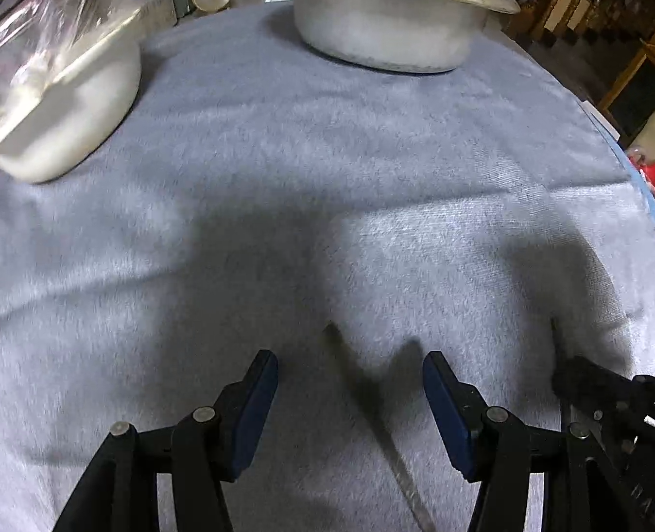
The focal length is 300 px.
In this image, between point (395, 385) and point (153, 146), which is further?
point (153, 146)

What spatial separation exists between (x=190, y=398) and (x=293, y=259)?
8.3cm

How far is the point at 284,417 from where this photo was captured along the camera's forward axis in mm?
116

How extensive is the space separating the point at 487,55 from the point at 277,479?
44.7 centimetres

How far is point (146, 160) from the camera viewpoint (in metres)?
0.169

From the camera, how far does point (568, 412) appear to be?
113 mm

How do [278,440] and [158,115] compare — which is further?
[158,115]

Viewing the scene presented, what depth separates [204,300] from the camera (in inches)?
5.28

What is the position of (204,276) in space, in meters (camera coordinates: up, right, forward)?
(-0.005, -0.061, 0.139)

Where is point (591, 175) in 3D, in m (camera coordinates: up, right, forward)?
(0.092, 0.249, 0.191)

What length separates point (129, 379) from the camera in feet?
0.383

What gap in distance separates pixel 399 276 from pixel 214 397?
0.343 feet

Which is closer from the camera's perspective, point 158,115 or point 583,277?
point 583,277

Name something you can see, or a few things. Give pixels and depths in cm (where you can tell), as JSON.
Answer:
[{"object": "white bowl", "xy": [71, 107]}, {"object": "grey cloth", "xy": [300, 180], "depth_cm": 16.2}, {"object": "thin chopstick", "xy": [387, 447], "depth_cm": 11.1}, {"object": "lidded metal pot", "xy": [387, 29], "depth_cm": 17.1}]

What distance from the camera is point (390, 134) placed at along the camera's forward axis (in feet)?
0.593

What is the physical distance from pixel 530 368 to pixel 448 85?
23.5cm

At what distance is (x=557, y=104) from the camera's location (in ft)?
0.775

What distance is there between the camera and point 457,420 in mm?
70
